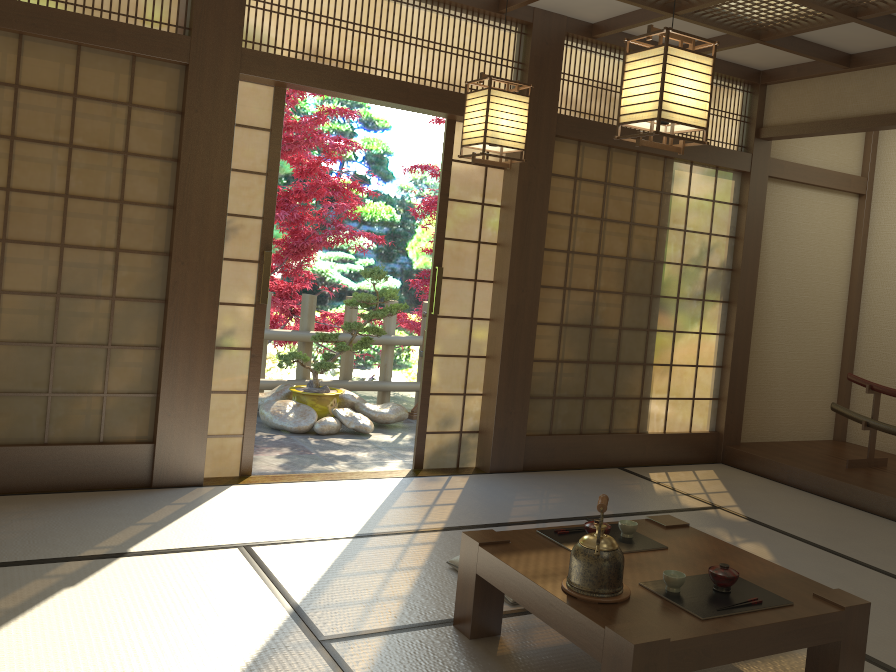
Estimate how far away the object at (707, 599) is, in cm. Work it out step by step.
Edge pixels: (640, 583), (792, 605)
Physical size ≈ 49.8 cm
Size in the image = √((792 − 640)² + (605 − 583)²) = 154 px
Focal length ≈ 890 px
Depth = focal length × physical size ÷ size in the image = 890 × 49.8 ÷ 154 = 287.8 cm
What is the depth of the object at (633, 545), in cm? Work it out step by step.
Edge pixels: (537, 529), (666, 548)
Physical size ≈ 49.1 cm
Size in the image = √((666 − 537)² + (548 − 529)²) = 130 px
Depth = focal length × physical size ÷ size in the image = 890 × 49.1 ÷ 130 = 336.1 cm
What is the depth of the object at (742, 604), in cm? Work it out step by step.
Edge pixels: (717, 610), (762, 602)
Physical size ≈ 14.2 cm
Size in the image = √((762 − 717)² + (610 − 602)²) = 46 px
Depth = focal length × physical size ÷ size in the image = 890 × 14.2 ÷ 46 = 274.7 cm
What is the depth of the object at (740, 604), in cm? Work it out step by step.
Edge pixels: (717, 610), (762, 603)
Physical size ≈ 14.2 cm
Size in the image = √((762 − 717)² + (610 − 603)²) = 46 px
Depth = focal length × physical size ÷ size in the image = 890 × 14.2 ÷ 46 = 274.7 cm
